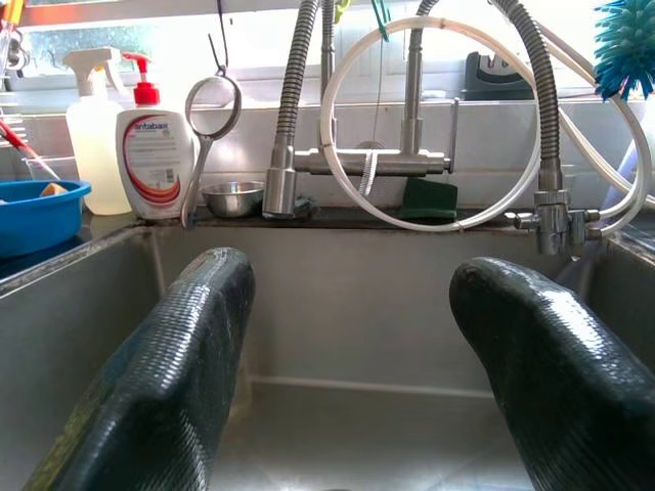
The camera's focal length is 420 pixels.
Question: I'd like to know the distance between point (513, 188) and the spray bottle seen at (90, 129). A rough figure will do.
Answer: That's roughly 0.51 m.

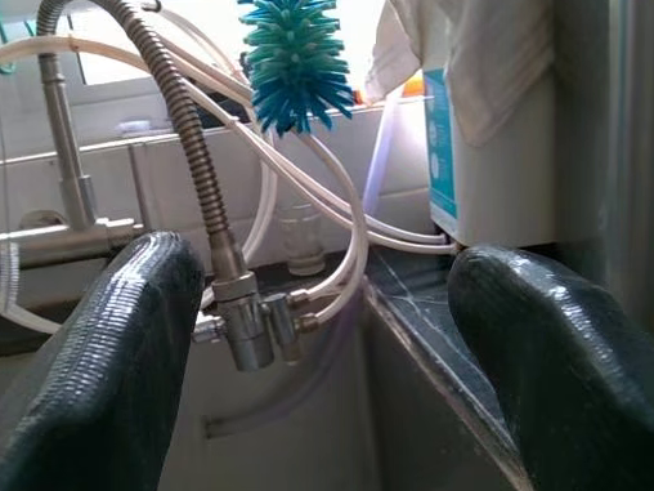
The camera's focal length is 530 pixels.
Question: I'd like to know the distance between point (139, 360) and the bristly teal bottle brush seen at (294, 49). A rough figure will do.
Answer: That's roughly 0.24 m.

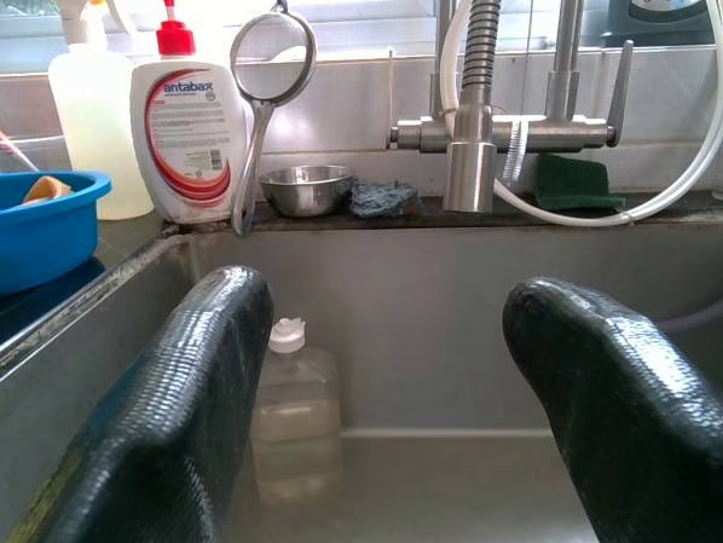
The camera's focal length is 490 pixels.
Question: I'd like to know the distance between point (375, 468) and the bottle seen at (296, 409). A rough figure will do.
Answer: That's roughly 0.12 m.

